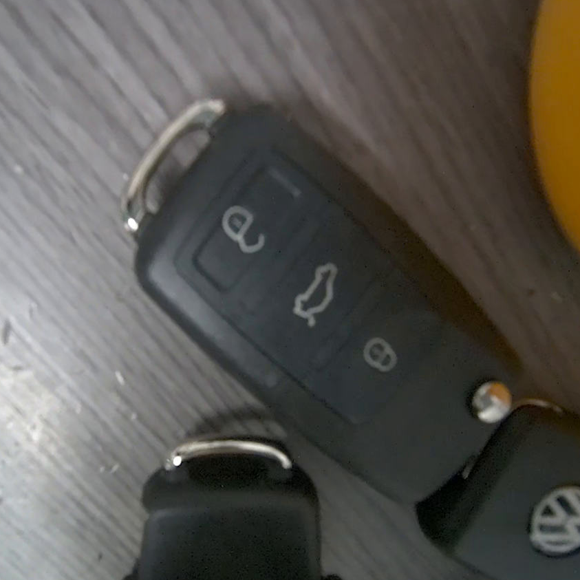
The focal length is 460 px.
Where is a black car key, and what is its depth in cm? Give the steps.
Pixel: (281, 263)
Opposite edges: (154, 144), (479, 449)
Size in pixels = √((479 − 154)² + (449 − 144)²) = 446 px
True size ≈ 6.9 cm
Distance = focal length × true size / size in pixels = 460 × 6.9 / 446 = 7.1 cm
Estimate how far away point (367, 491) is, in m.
0.092
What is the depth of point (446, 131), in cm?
7.8
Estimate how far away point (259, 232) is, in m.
0.065
